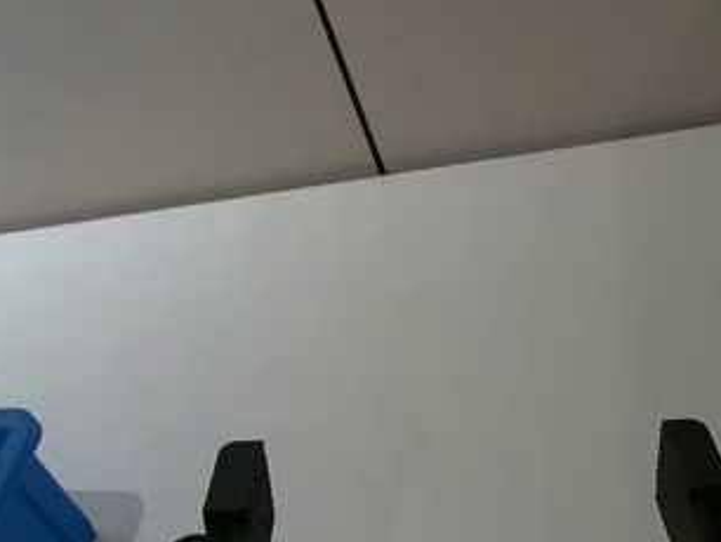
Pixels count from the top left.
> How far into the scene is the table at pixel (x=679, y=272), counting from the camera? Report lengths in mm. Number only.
430
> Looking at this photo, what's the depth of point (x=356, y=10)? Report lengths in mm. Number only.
507
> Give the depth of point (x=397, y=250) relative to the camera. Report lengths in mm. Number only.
514
